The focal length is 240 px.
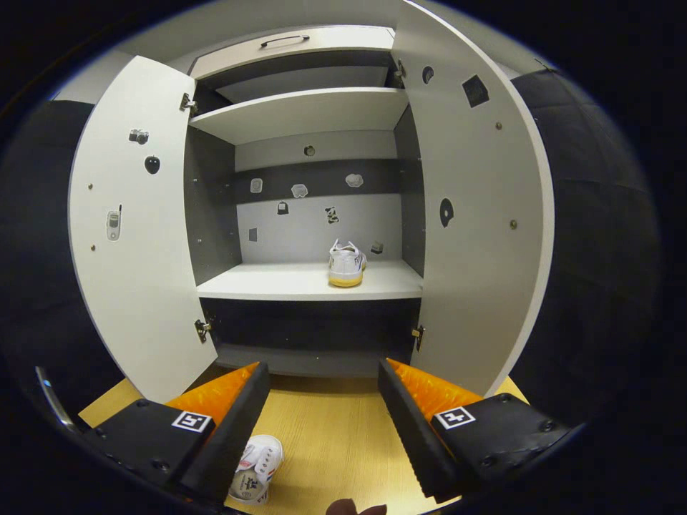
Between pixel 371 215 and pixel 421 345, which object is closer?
pixel 421 345

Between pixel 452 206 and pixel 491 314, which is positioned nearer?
pixel 491 314

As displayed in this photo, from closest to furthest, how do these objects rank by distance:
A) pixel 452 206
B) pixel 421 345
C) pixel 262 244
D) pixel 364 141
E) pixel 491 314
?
pixel 491 314, pixel 452 206, pixel 421 345, pixel 364 141, pixel 262 244

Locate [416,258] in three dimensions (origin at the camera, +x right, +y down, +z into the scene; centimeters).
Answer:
(16.6, 0.2, 50.0)

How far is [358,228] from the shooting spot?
652 mm

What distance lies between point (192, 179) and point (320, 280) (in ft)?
1.253

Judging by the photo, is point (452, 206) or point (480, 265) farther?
point (452, 206)

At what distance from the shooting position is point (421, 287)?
1.333ft

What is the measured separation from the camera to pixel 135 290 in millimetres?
230

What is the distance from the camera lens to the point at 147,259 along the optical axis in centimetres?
26.2

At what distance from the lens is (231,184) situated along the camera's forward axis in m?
0.597

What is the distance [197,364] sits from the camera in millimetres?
359

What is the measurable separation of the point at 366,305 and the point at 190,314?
501 mm

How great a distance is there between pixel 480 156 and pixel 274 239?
1.977 ft

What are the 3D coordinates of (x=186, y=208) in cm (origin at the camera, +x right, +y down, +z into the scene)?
(-31.7, -11.8, 37.9)

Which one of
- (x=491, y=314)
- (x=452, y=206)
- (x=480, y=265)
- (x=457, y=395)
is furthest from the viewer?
(x=452, y=206)

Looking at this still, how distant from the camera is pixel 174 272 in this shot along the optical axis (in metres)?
0.337

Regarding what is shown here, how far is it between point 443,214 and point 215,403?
0.329 metres

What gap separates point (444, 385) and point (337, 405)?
47.9 cm

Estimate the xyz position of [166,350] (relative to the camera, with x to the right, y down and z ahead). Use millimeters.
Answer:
(-303, 183, 279)

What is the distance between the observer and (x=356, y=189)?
2.058 ft

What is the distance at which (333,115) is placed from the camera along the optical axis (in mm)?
455

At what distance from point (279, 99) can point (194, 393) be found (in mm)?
513
